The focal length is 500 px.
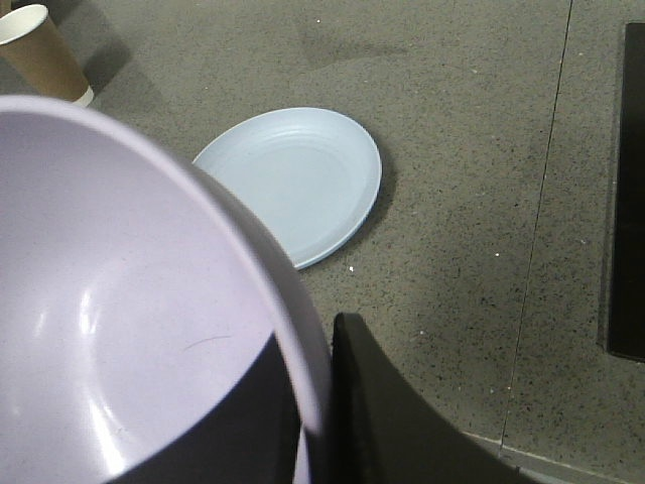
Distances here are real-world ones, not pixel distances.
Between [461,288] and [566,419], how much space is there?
120 millimetres

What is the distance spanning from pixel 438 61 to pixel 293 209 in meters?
0.27

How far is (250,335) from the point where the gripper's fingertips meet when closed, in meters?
0.03

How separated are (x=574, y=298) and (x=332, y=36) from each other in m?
0.47

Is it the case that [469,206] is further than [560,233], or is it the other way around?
[469,206]

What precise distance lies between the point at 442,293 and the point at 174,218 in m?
0.32

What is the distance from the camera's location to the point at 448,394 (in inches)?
14.60

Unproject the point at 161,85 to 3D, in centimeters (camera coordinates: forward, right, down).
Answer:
(71.2, -23.0, -20.0)

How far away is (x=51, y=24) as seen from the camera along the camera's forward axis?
0.65 metres

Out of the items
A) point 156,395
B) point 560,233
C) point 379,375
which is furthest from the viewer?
point 560,233

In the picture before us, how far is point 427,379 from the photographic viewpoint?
0.38 metres

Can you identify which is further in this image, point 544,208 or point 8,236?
point 544,208

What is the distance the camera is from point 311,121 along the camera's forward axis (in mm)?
556

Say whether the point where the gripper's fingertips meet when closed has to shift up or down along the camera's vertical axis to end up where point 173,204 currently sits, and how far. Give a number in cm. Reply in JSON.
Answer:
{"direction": "up", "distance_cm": 3.6}

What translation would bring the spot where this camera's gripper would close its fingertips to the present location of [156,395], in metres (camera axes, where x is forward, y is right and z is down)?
(0.032, -0.051, 0.021)

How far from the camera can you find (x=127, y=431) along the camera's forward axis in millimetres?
153

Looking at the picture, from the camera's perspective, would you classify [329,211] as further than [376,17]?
No

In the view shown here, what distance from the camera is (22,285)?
0.15 metres

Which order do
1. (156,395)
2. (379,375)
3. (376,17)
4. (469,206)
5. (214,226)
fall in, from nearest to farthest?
(379,375) → (214,226) → (156,395) → (469,206) → (376,17)

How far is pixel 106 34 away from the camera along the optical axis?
84.6 cm

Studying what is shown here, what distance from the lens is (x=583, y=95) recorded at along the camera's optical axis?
0.52m

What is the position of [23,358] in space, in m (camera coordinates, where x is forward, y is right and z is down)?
(0.155, -0.093, 0.041)

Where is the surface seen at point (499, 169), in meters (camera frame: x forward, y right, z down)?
(0.482, 0.168, -0.054)

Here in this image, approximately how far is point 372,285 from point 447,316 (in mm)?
69

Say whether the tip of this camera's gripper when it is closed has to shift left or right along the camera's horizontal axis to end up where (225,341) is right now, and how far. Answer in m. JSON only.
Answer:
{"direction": "left", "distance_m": 0.028}

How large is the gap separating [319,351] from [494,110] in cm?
49.5

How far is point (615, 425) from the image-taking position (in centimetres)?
33.5
